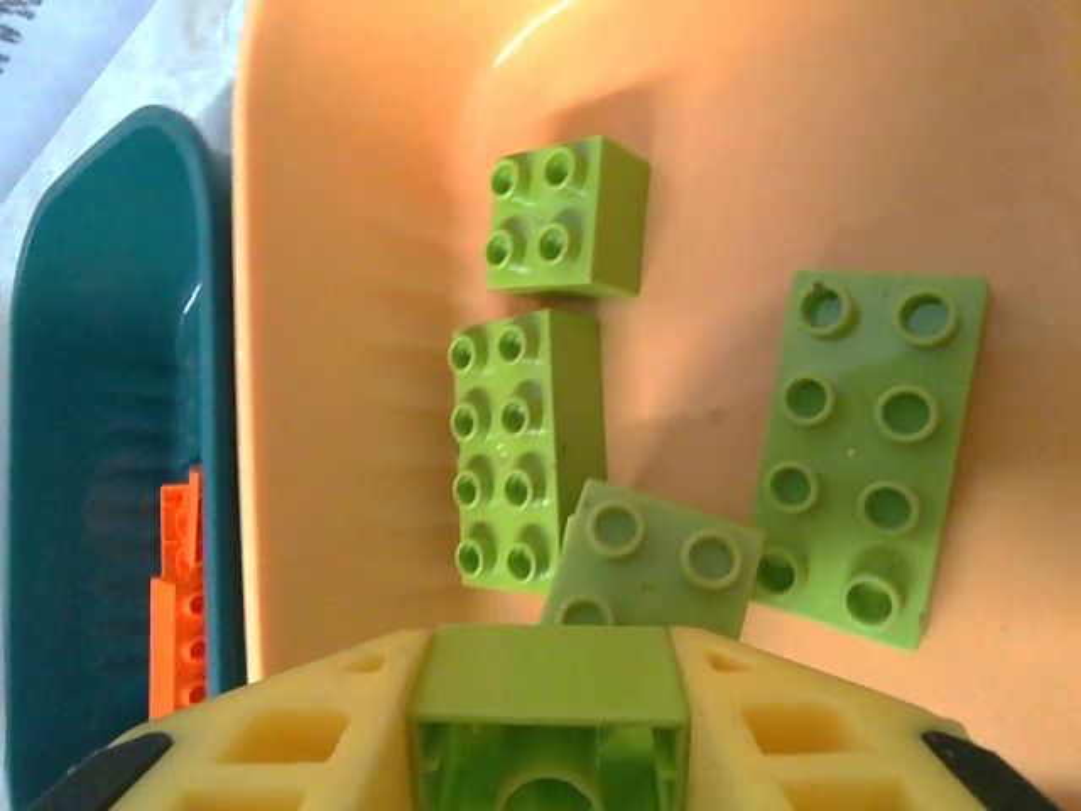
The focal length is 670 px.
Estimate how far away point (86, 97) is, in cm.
39.8
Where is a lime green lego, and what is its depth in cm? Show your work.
Position in the image: (875, 370)
Endpoints: (825, 620), (894, 275)
Size in pixels = √((894 − 825)² + (620 − 275)²) = 352 px
Actual size ≈ 6.1 cm
Distance = focal length × actual size ÷ size in pixels = 670 × 6.1 ÷ 352 = 11.6 cm
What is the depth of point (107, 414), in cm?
27.1
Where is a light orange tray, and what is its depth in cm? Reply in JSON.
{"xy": [857, 134], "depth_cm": 12.6}
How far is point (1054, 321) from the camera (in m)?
0.107
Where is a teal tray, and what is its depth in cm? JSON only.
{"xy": [122, 304], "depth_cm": 27.1}
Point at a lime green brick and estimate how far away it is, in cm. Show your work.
Position in the image: (534, 717)
Endpoints: (411, 718), (688, 718)
Size in pixels = 688 − 411 = 277 px
Actual size ≈ 3.1 cm
Distance = focal length × actual size ÷ size in pixels = 670 × 3.1 ÷ 277 = 7.5 cm
